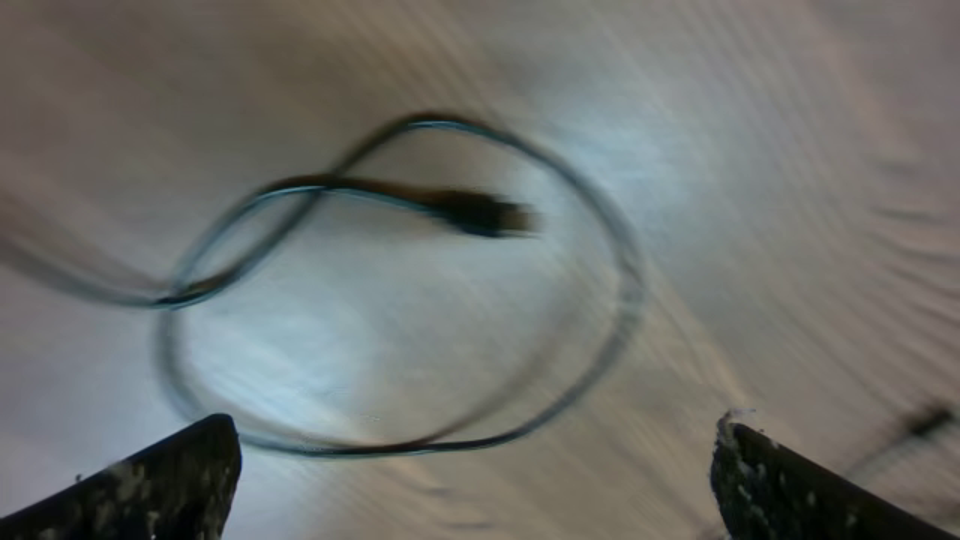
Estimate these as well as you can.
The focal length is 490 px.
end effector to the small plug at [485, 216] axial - 13.5 centimetres
